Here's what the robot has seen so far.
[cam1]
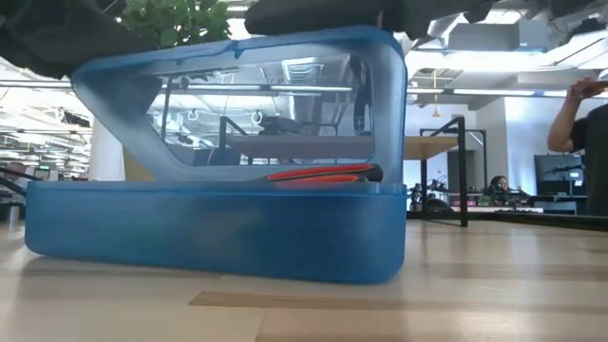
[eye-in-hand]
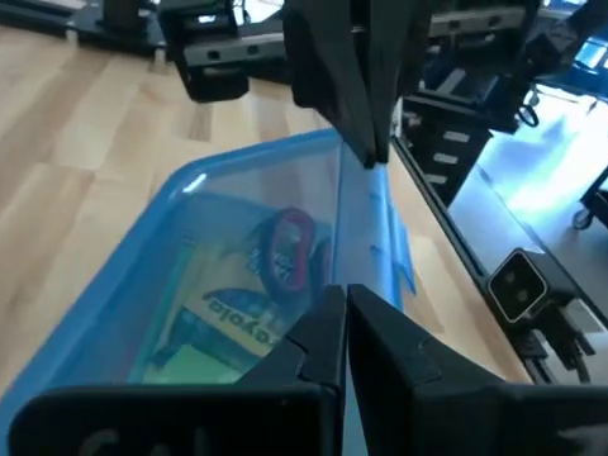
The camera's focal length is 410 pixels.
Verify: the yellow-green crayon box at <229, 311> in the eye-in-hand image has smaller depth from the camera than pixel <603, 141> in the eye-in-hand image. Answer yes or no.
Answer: yes
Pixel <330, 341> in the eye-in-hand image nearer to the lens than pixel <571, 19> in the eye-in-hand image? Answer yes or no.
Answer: yes
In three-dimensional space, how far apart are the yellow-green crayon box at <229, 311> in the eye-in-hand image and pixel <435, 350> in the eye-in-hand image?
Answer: 17.7 cm
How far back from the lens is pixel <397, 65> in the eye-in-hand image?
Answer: 18.1 cm
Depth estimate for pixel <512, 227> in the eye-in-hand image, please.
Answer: 245.3 cm
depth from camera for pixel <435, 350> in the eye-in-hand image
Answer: 6.9 cm
